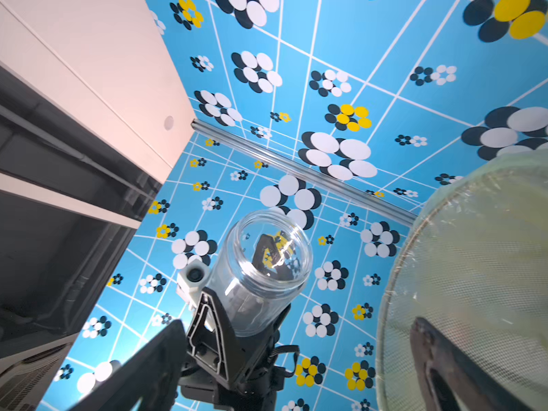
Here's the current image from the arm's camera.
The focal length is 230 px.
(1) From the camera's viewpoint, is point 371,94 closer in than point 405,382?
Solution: No.
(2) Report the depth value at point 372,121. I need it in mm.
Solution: It's 535mm away.
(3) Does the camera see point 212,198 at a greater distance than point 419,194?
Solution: Yes.
